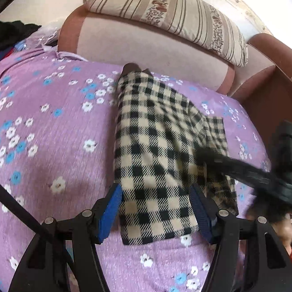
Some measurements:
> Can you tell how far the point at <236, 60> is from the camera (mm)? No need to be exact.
452
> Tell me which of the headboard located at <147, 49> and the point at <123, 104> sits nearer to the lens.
point at <123, 104>
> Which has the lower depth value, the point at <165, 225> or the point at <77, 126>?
point at <165, 225>
